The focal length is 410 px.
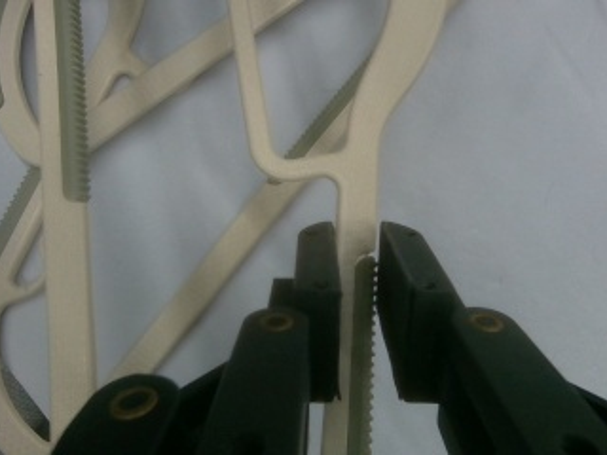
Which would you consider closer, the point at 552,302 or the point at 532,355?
the point at 532,355

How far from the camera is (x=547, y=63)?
165 millimetres

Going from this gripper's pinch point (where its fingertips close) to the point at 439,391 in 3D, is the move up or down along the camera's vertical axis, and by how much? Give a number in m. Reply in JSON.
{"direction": "down", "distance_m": 0.022}

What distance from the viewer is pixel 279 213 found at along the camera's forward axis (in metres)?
0.154

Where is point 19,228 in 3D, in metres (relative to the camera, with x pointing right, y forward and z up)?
(-0.100, 0.149, 0.000)

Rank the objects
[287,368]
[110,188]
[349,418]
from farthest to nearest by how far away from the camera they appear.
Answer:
[110,188] → [349,418] → [287,368]

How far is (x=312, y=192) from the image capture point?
15.8cm

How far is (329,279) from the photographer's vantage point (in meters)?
0.075

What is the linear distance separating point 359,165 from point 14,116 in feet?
0.436

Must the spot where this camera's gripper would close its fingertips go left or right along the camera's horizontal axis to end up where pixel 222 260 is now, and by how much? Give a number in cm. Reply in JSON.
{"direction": "left", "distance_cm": 4.3}

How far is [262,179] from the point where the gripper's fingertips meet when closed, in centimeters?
6.0

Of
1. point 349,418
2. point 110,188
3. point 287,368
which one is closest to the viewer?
point 287,368

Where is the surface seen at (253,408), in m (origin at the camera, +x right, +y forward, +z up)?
(-0.006, 0.050, -0.022)

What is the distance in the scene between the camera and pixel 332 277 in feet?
0.250

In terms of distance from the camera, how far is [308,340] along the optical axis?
65 mm

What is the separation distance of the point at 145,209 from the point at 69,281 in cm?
6.6

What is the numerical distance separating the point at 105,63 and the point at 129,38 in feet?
0.042

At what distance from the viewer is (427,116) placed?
162 millimetres

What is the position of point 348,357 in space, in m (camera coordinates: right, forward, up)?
(0.010, 0.089, -0.028)

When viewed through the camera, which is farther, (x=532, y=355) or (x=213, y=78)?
(x=213, y=78)

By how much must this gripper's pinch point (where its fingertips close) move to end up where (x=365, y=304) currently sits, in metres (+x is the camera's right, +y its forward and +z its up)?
(0.001, -0.020, -0.011)

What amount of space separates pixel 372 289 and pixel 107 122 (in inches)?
4.63

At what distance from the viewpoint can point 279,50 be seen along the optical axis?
0.159 meters

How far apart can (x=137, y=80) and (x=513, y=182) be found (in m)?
0.150

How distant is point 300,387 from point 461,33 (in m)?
0.161

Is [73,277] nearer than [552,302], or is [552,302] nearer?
[73,277]

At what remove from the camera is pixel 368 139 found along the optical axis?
92 mm
